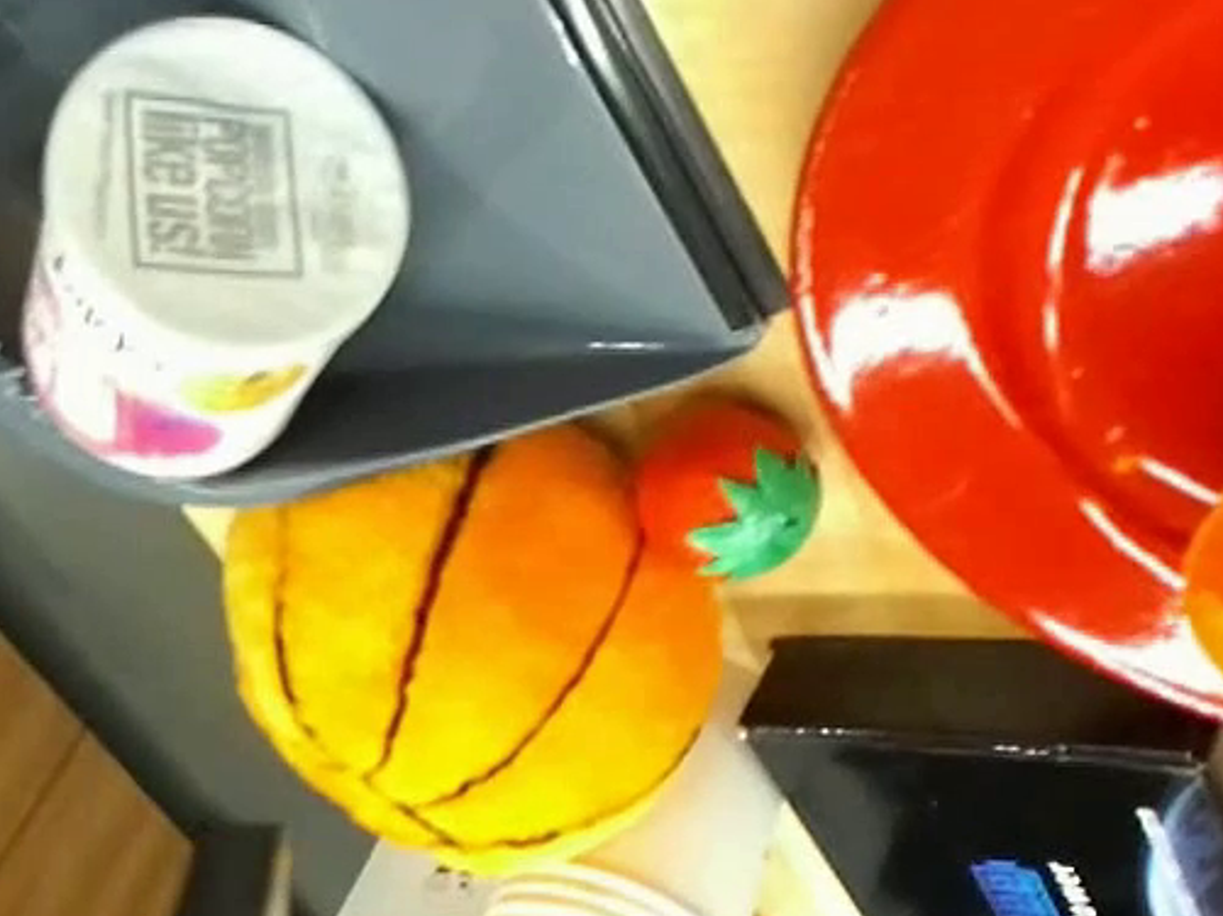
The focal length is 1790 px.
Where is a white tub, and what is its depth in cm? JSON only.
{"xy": [230, 191], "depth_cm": 38.3}
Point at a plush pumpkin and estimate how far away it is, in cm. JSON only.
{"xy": [474, 658], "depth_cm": 44.3}
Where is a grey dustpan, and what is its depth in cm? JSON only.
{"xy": [499, 96], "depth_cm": 39.7}
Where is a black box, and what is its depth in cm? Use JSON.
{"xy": [1011, 851], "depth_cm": 51.2}
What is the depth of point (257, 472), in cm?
44.5
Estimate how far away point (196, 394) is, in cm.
38.9
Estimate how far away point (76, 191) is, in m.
0.371
